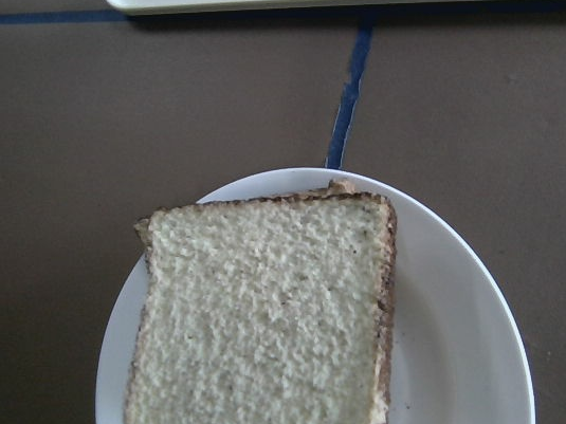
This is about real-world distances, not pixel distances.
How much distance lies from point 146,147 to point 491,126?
0.684 feet

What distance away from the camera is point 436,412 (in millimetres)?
204

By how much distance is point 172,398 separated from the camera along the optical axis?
19.5 centimetres

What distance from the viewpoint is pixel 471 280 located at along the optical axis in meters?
0.204

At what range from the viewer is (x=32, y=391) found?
30.7 cm

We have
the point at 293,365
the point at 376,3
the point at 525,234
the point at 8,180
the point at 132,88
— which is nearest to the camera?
the point at 293,365

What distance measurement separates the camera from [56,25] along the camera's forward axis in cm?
39.3

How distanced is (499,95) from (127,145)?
0.229 meters

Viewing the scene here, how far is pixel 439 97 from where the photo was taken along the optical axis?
251 millimetres

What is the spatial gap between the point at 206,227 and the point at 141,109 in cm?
14.6

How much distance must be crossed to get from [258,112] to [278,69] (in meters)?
0.029

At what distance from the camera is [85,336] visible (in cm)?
30.2

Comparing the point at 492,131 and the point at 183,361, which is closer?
the point at 183,361

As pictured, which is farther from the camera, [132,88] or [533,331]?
[132,88]

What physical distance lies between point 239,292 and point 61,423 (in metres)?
0.170

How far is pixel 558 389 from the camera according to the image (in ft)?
0.651

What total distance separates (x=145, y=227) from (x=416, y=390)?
145 mm

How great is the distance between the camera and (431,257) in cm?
21.4

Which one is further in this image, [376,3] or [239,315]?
[376,3]

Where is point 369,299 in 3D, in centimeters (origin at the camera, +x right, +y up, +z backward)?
(3.4, -3.5, -19.1)

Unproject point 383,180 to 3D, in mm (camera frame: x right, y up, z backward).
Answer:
(52, 16, -251)

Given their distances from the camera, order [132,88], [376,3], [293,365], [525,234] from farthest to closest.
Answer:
[132,88] → [376,3] → [525,234] → [293,365]

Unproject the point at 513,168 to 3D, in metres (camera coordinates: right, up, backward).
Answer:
(0.108, 0.020, -0.228)
